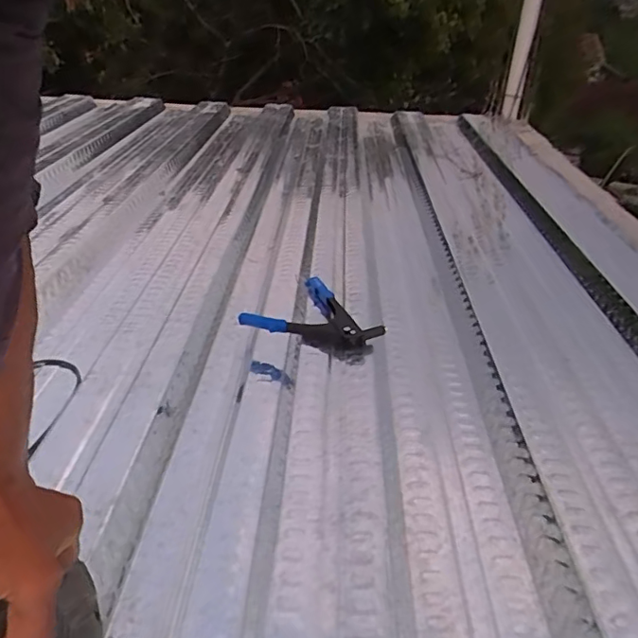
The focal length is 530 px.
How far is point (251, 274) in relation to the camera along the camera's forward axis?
128.1 cm

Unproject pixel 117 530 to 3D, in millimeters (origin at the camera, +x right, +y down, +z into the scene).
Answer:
(-242, 255, 642)

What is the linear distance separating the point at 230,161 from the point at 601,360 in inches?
57.97

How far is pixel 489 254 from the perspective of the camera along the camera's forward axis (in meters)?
1.360

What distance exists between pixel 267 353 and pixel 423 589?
1.702ft

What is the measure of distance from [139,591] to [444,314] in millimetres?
792

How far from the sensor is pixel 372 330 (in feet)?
3.035

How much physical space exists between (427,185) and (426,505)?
1368mm

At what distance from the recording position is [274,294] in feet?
3.881

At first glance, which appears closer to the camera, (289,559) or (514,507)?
(289,559)

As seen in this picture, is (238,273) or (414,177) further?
(414,177)

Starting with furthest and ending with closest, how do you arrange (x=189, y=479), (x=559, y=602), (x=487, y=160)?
(x=487, y=160)
(x=189, y=479)
(x=559, y=602)

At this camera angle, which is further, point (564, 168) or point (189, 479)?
point (564, 168)

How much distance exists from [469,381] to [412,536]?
0.346m

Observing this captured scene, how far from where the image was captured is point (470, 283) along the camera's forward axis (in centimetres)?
122.2

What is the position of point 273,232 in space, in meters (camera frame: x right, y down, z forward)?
(-0.130, -0.246, 1.513)

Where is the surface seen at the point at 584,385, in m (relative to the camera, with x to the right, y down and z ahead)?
(0.470, 0.118, 0.943)

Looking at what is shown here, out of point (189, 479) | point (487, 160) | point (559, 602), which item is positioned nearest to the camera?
point (559, 602)

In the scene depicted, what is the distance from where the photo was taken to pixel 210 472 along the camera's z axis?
29.51 inches

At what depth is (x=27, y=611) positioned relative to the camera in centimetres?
27.2

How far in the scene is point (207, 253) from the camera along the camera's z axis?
4.091ft

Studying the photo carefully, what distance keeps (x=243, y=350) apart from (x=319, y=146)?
1.497 metres

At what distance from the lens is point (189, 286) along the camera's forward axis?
110.6cm
